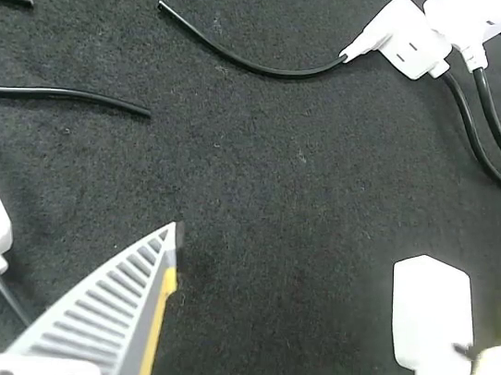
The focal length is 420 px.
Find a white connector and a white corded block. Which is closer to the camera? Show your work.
White connector: pixel (399, 32), depth ≈ 26.6 cm
White corded block: pixel (432, 308), depth ≈ 18.2 cm
Depths: 18.2 < 26.6
Closer: white corded block
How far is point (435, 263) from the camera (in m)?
0.195
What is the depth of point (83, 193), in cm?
16.9
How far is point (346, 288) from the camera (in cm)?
19.7
